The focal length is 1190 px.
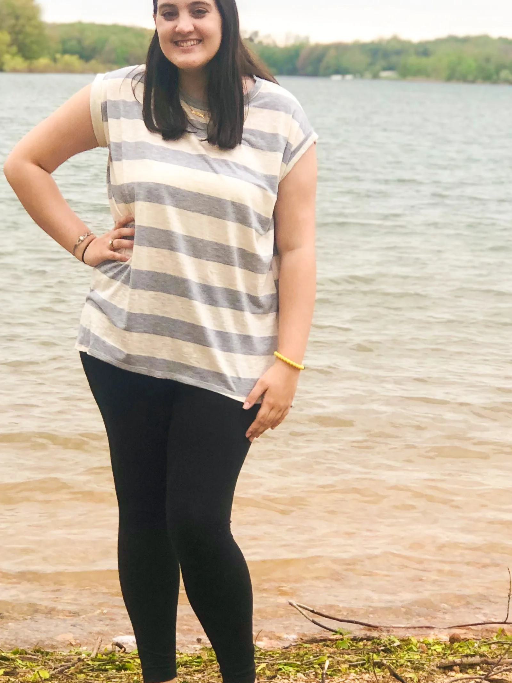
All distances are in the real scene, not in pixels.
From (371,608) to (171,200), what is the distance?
332cm

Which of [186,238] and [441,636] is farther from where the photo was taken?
[441,636]

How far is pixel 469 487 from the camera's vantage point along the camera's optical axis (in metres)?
7.90

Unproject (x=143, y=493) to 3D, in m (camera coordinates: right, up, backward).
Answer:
(-0.34, -0.45, -3.55)

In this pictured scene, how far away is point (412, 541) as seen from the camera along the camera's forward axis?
6939 millimetres

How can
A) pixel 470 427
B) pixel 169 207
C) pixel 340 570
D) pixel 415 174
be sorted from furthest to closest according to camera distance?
pixel 415 174
pixel 470 427
pixel 340 570
pixel 169 207

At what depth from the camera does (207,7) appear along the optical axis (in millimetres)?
3357

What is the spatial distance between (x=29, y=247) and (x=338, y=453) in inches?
415

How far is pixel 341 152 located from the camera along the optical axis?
1748 inches

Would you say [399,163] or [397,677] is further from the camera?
[399,163]

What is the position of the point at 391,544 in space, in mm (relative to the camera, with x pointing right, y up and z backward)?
(777, -1164, -6894)

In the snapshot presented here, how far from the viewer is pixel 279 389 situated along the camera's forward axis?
343 centimetres

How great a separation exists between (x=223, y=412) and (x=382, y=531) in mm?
3920

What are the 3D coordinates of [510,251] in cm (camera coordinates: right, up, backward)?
(417, 147, -1950)

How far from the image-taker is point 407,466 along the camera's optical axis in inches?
324

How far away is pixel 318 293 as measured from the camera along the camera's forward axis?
14.6 m

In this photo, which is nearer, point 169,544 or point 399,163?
point 169,544

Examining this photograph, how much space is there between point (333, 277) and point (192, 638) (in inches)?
431

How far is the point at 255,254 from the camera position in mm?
3336

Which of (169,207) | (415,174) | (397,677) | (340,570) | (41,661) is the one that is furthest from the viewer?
(415,174)

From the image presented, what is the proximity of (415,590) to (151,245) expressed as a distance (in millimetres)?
3533

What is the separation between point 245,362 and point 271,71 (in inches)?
35.6

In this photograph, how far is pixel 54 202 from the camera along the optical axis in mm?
3709
